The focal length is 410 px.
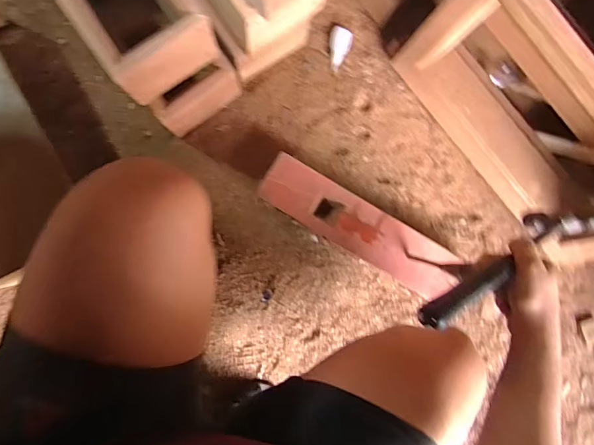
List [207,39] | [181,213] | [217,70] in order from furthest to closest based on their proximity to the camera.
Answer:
1. [217,70]
2. [207,39]
3. [181,213]

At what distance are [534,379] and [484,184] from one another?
46.4 cm

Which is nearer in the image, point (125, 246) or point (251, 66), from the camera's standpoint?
point (125, 246)

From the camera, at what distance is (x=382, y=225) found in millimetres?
768

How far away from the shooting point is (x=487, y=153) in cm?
78.6

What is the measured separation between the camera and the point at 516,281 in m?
0.485

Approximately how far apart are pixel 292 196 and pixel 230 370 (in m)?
0.355

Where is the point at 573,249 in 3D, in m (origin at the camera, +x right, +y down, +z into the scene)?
(0.493, 0.048, 0.746)

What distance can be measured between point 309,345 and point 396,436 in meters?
0.318

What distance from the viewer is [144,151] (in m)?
0.781

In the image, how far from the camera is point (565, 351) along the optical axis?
2.681 feet

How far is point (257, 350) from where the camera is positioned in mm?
804

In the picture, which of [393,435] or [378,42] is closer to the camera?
[393,435]

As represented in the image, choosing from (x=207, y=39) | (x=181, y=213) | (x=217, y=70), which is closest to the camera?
(x=181, y=213)

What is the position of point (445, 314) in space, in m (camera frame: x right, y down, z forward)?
(0.150, 0.093, 0.422)

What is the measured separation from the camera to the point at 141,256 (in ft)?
1.157

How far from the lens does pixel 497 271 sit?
1.500 feet

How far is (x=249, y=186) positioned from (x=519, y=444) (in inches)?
22.46

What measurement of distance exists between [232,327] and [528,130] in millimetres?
683

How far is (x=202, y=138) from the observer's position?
800mm

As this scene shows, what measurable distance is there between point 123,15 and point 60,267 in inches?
25.02

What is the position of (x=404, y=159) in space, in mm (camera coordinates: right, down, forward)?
(213, -126, 820)
